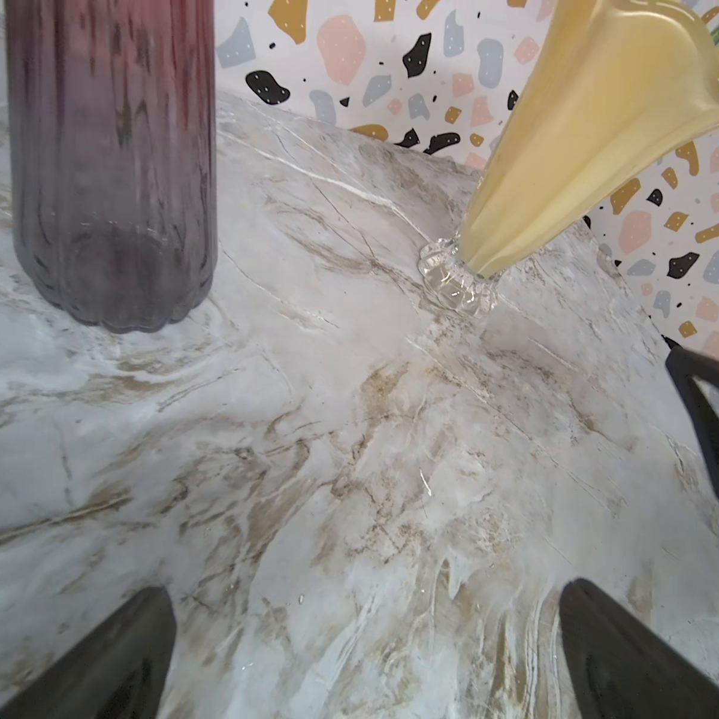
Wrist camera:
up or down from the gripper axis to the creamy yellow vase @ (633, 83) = up
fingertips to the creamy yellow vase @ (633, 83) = 294 mm
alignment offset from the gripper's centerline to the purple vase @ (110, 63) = left: 92 mm, up: 116 mm
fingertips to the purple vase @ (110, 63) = 188 mm
